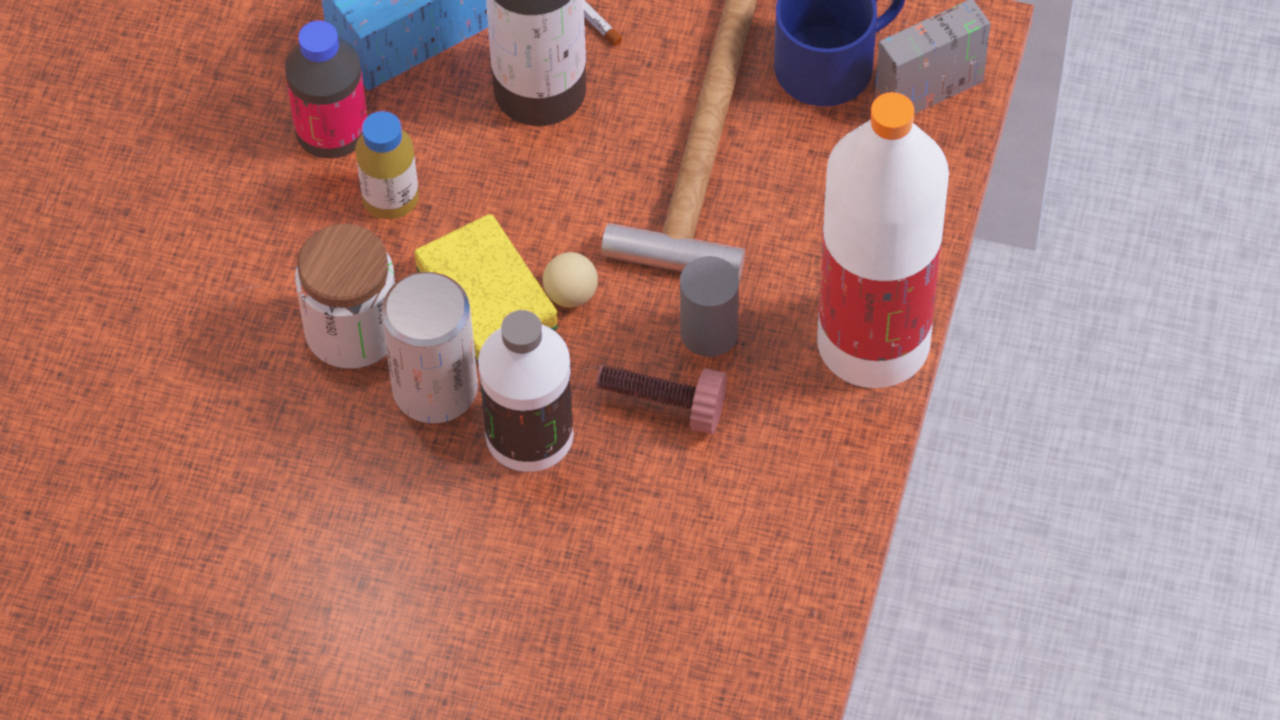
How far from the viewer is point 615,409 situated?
2.79m

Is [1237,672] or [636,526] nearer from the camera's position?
[636,526]

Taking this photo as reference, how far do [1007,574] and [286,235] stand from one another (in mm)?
973

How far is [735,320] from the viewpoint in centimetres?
279.6

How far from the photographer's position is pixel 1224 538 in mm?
3563

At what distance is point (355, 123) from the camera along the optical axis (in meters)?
2.90

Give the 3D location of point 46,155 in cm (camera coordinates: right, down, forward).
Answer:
(-47.9, -16.5, 292.4)

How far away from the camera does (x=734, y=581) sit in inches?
106.96

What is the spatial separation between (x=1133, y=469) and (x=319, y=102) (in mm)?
1103

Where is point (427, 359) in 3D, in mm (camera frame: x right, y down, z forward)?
(-159, 0, 2704)

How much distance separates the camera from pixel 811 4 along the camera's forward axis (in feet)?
9.68

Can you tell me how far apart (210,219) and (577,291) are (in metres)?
0.31

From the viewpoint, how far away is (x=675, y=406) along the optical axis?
2.77 m

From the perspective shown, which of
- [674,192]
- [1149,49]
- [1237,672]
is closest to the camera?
[674,192]

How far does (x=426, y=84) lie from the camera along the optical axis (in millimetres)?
2956

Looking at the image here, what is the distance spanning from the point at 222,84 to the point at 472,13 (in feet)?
0.70

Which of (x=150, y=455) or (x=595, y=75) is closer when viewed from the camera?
(x=150, y=455)
